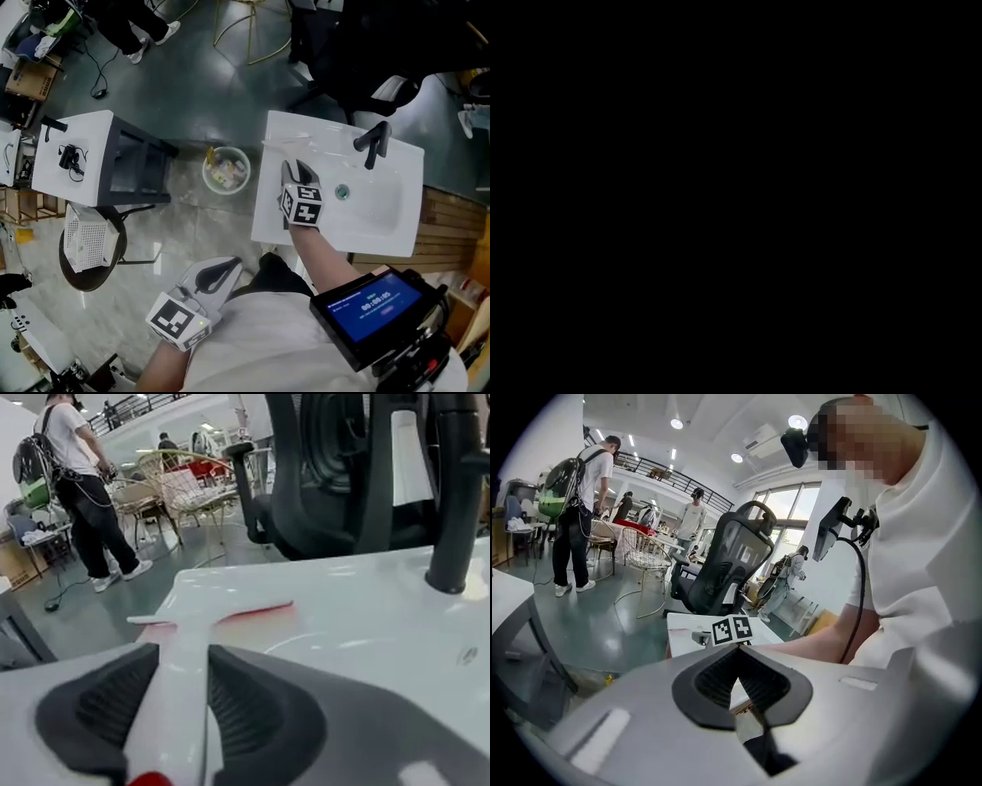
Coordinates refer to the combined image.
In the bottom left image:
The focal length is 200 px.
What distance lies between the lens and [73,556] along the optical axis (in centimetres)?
202.5

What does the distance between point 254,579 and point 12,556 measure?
9.220ft

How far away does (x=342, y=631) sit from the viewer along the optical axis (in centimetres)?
17.5

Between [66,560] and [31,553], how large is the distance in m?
0.48

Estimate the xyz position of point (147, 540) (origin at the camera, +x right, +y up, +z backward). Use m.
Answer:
(-1.097, 0.549, -2.064)

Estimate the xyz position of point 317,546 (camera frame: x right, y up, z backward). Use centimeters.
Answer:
(14.1, 7.9, -38.5)

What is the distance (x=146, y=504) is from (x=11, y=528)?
71.95 inches

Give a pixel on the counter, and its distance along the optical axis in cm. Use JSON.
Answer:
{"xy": [363, 622], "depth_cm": 17.8}

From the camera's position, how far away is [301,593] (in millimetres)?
213

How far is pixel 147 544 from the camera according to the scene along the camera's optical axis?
6.430 feet

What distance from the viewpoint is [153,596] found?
114.2 centimetres

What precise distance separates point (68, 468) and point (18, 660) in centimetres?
111.7

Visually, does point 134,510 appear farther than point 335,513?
Yes

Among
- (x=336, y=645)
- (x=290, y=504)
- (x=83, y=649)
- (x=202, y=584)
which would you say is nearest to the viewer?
(x=336, y=645)

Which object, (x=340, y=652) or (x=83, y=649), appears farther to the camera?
(x=83, y=649)

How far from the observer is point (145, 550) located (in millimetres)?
1844

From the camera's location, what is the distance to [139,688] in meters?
0.10

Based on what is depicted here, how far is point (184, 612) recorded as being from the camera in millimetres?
207

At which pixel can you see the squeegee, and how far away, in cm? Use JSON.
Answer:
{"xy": [192, 624], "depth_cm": 17.4}
